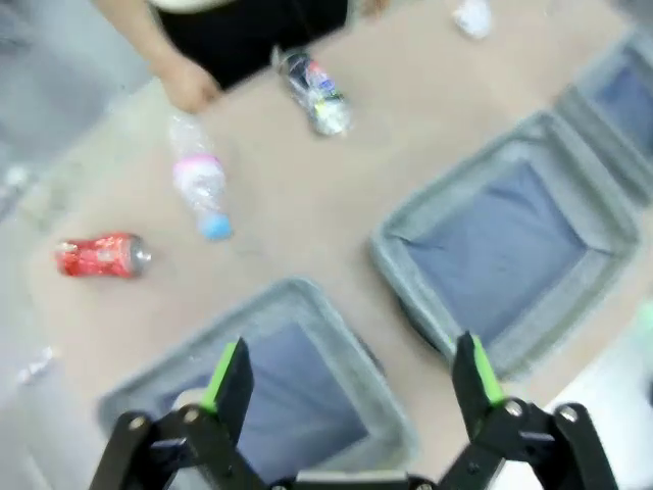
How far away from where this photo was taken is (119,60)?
1.565 meters

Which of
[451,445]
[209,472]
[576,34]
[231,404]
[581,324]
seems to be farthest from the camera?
[576,34]

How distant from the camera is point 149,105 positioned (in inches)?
60.07

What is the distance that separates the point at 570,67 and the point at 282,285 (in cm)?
56.9

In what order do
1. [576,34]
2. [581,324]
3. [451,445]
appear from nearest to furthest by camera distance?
[581,324] < [451,445] < [576,34]

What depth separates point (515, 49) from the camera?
478 millimetres

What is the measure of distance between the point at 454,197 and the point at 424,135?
94mm

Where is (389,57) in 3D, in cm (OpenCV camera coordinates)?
(8.5, -28.0, 48.3)

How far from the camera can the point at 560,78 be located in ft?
1.520

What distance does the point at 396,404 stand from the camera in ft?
1.004

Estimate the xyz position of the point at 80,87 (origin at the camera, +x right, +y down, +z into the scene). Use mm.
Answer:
(-1284, -838, 1454)

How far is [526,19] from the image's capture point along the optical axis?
492 millimetres

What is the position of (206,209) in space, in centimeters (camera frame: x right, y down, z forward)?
(-14.3, -4.7, 40.8)

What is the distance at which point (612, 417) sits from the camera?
0.491m

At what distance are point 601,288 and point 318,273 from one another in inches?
13.11

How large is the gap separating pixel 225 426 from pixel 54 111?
6.787 ft

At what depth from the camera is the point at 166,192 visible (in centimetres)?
45.5

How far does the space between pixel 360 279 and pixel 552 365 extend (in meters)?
0.265

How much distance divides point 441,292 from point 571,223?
20.6cm

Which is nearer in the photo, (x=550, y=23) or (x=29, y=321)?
(x=550, y=23)

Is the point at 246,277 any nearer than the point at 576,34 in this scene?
Yes

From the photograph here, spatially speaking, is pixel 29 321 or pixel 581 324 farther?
pixel 29 321

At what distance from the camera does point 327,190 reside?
442mm
